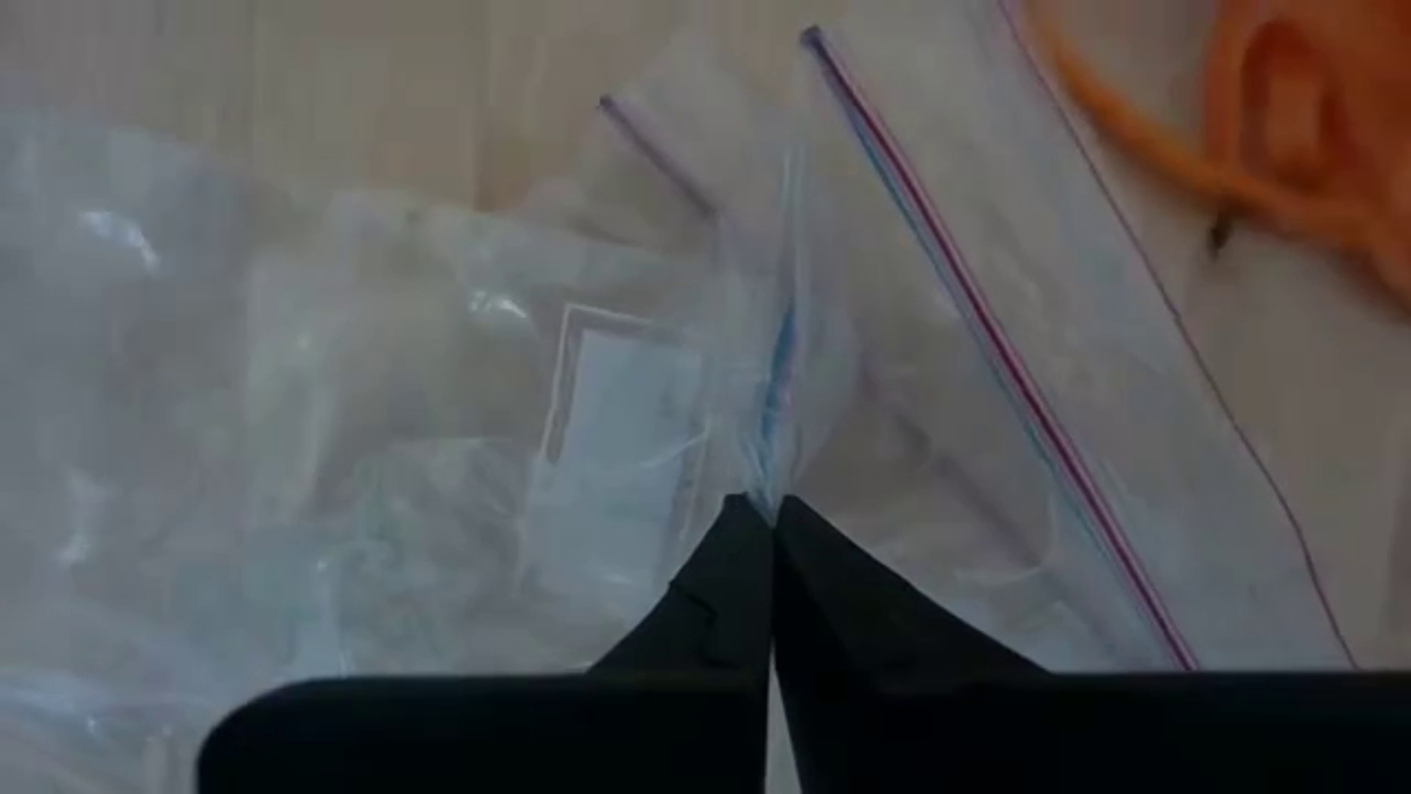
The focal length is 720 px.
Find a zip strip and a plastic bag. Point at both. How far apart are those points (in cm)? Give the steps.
Zip strip: at (1046, 431), depth ≈ 12.8 cm
Plastic bag: at (1143, 495), depth ≈ 12.9 cm
Difference in the image plane ≈ 2.2 cm
Depth difference = 12.9 − 12.8 = 0.1 cm
Straight-line distance = √(difference in the image plane² + depth difference²) = √(2.2² + 0.1²) = 2.2 cm
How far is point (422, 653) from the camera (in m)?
0.13
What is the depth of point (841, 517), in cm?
13.0
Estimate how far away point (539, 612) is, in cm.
13.2
